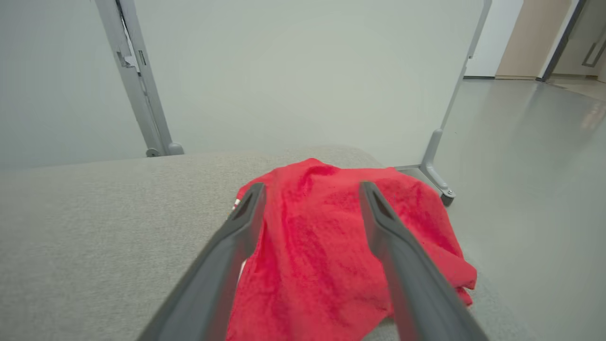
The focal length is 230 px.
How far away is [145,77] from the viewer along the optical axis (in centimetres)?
61.0

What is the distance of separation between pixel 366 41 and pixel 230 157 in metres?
0.542

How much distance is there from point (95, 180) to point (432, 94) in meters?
0.958

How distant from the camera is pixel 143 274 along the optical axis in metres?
0.223

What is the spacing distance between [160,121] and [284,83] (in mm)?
381

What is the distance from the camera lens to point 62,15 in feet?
1.619

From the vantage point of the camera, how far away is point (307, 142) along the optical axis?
2.692ft

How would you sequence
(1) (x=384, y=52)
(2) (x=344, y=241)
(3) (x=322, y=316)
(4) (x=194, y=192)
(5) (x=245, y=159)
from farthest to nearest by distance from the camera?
(1) (x=384, y=52)
(5) (x=245, y=159)
(4) (x=194, y=192)
(2) (x=344, y=241)
(3) (x=322, y=316)

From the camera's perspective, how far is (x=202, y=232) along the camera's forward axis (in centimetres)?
26.9

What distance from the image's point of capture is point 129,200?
30.7cm

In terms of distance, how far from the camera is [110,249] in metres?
0.241

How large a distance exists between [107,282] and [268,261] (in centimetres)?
15.6

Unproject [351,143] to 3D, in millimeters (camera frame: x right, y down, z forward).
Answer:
(183, -97, 864)

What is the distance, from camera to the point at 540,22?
9.202 ft

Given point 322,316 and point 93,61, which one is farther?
point 93,61

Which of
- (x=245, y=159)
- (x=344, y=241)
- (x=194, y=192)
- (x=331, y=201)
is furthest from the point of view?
(x=245, y=159)

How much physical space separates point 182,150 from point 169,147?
40 mm

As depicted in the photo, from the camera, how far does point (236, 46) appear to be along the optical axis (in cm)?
61.6

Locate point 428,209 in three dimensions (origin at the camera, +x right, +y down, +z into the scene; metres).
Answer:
(0.127, 0.039, 0.231)

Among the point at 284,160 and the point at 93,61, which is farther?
the point at 93,61

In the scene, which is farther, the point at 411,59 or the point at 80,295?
the point at 411,59

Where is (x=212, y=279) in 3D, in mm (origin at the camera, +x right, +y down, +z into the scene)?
(-24, 30, 64)

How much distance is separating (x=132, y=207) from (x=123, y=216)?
0.016 meters
